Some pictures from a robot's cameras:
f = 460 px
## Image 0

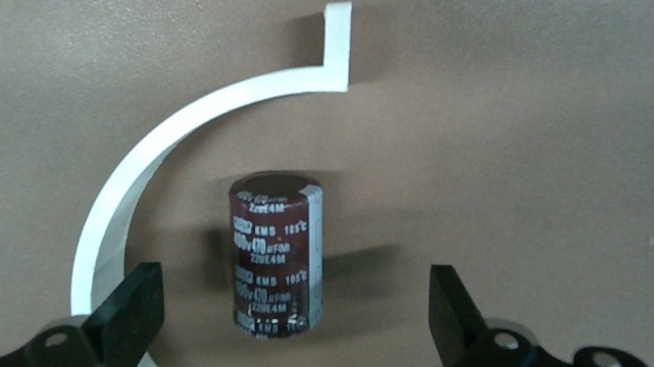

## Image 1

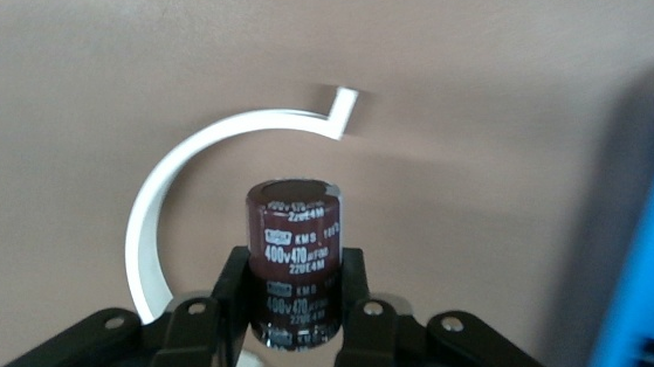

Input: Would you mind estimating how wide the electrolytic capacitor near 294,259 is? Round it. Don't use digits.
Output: three centimetres
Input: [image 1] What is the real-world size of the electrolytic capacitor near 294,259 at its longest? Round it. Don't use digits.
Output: five centimetres
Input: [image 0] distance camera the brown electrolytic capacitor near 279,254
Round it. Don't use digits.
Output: fourteen centimetres
